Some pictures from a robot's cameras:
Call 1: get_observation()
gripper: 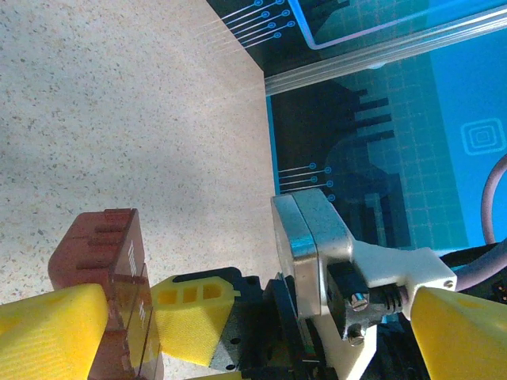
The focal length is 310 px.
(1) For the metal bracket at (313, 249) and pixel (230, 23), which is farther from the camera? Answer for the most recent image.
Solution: Pixel (230, 23)
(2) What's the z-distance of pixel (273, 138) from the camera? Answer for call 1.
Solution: About 87.5cm
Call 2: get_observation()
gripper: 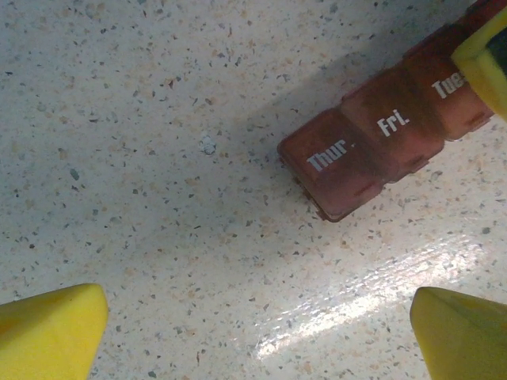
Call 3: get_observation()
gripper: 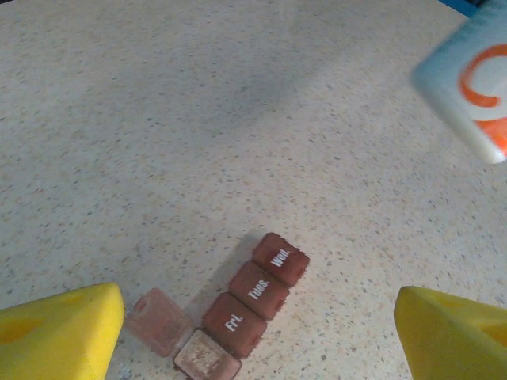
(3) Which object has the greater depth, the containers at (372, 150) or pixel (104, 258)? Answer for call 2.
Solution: Pixel (104, 258)
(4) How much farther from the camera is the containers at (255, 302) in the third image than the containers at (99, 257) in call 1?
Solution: 11.6cm
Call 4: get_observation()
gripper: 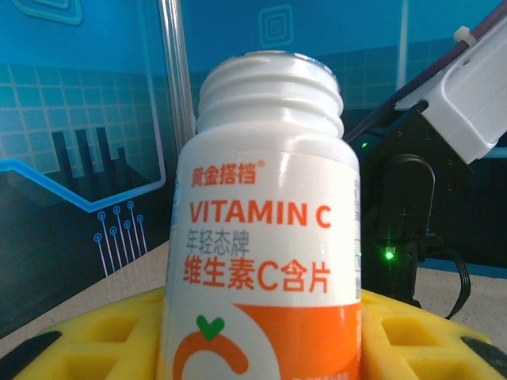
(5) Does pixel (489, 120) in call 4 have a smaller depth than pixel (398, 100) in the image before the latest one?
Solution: Yes
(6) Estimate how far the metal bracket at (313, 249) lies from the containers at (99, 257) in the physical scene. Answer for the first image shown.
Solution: About 7.1cm
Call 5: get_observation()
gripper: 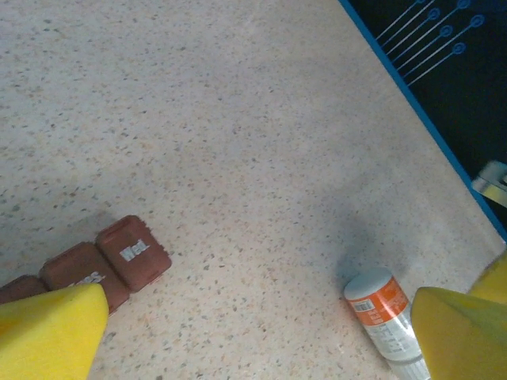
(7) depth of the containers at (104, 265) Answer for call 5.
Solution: About 16.2cm
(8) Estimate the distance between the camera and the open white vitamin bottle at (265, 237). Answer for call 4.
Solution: About 5.2cm
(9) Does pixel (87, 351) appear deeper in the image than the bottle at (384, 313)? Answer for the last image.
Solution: No
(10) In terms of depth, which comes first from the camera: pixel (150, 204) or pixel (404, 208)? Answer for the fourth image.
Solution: Pixel (404, 208)
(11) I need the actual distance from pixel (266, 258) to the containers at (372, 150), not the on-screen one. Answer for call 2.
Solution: About 6.8cm
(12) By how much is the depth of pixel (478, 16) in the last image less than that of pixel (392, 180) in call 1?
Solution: 25.3cm
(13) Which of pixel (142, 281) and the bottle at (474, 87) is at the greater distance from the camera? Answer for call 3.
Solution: Pixel (142, 281)
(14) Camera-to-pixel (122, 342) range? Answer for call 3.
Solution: About 21.2cm
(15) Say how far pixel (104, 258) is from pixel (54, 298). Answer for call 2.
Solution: About 7.1cm
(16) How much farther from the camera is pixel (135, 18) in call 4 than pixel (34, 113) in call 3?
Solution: 36.2cm
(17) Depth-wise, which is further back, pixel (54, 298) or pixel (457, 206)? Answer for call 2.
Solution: Pixel (457, 206)
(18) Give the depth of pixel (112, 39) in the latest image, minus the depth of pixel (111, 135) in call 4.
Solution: -36.8cm
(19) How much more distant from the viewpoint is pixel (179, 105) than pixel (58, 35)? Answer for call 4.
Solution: About 24.7cm
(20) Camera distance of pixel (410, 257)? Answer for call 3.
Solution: About 27.0cm
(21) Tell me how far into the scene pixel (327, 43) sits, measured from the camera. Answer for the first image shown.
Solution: About 75.3cm
